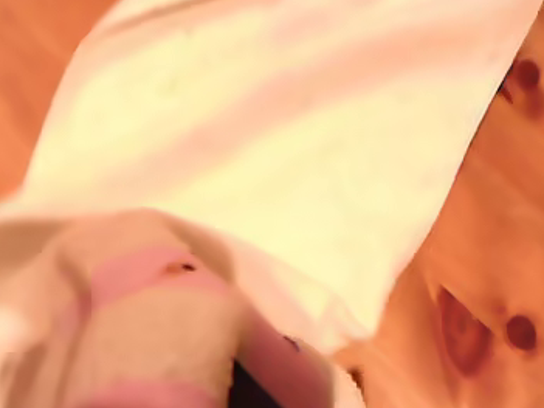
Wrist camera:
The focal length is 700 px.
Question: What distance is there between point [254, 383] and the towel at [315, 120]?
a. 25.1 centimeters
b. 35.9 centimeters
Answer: a. 25.1 centimeters

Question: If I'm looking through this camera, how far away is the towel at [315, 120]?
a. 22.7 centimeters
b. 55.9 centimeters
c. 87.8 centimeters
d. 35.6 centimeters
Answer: d. 35.6 centimeters

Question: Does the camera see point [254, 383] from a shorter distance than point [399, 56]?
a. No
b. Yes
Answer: b. Yes

